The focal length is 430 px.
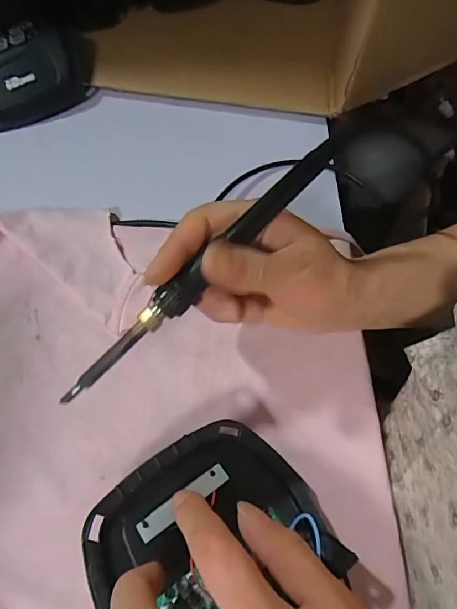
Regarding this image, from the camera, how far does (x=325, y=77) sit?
49.1cm

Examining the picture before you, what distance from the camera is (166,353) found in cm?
30.2

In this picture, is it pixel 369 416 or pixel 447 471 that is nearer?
pixel 447 471

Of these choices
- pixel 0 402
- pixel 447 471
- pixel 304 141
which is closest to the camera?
pixel 447 471

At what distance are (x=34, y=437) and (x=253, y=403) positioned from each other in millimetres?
142

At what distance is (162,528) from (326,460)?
11.0cm

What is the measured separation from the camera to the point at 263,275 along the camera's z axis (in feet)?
0.71

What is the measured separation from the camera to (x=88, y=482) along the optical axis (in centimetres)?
25.9

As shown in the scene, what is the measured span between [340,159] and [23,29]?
2.172 ft

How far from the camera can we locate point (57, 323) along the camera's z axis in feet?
1.02

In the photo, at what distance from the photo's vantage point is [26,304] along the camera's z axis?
31.6 centimetres

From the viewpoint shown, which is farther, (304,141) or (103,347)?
(304,141)

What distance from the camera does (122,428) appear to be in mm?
277

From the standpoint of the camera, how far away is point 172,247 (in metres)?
0.22

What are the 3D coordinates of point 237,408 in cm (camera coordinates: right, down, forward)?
(0.6, 7.0, 28.7)

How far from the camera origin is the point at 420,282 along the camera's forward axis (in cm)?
28.5

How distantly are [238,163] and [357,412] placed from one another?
1.100ft

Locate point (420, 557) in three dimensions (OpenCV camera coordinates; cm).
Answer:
(10.9, 14.3, 24.2)

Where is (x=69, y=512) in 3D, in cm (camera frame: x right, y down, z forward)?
(-9.2, 12.1, 25.0)

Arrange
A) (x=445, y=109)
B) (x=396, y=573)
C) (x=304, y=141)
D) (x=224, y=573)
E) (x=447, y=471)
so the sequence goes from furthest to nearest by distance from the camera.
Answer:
1. (x=445, y=109)
2. (x=304, y=141)
3. (x=396, y=573)
4. (x=447, y=471)
5. (x=224, y=573)

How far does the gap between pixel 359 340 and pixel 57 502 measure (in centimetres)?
22.6

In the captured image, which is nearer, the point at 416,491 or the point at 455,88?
the point at 416,491
